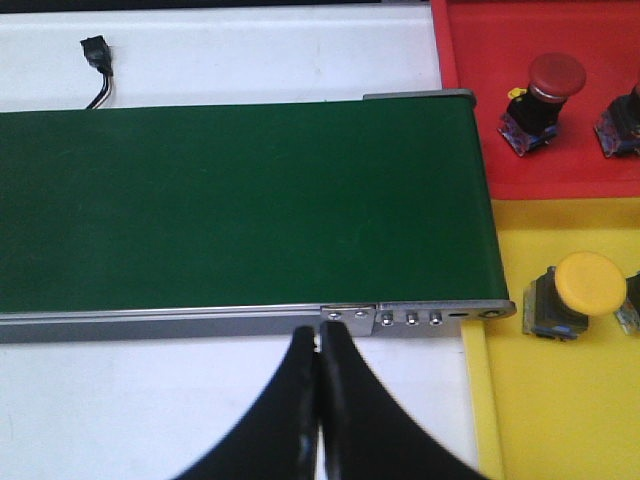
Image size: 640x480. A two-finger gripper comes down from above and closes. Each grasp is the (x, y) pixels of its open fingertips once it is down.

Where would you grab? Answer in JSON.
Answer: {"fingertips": [[535, 258], [607, 338]]}

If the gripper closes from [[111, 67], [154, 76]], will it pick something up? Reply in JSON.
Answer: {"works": false, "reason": "misses"}

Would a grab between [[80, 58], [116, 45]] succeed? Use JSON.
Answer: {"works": true}

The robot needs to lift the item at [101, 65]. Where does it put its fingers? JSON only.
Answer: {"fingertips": [[79, 68], [123, 54]]}

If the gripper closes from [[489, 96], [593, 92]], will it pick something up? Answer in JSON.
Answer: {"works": true}

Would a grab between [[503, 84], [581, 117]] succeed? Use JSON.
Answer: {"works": true}

